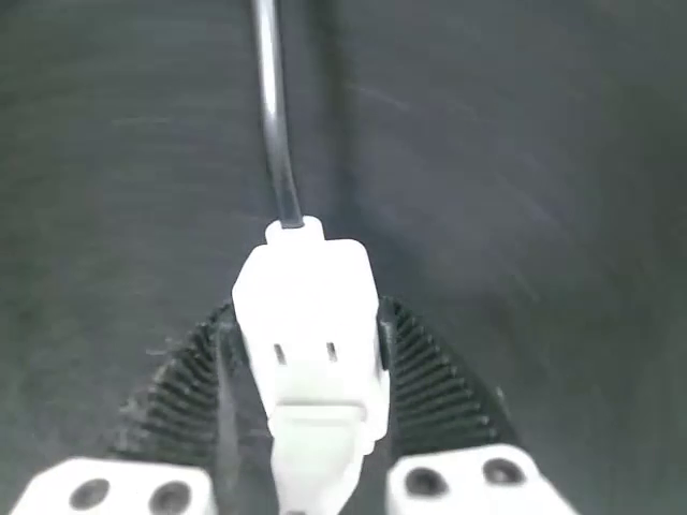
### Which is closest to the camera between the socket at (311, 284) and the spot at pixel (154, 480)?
The spot at pixel (154, 480)

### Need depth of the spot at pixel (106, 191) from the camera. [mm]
119 mm

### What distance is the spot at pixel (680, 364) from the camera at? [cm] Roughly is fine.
15 cm

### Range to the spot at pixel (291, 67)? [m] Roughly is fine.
0.11 m

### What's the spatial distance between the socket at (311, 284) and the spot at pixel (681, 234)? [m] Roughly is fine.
0.10 m

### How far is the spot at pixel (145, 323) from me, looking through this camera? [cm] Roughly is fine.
14 cm

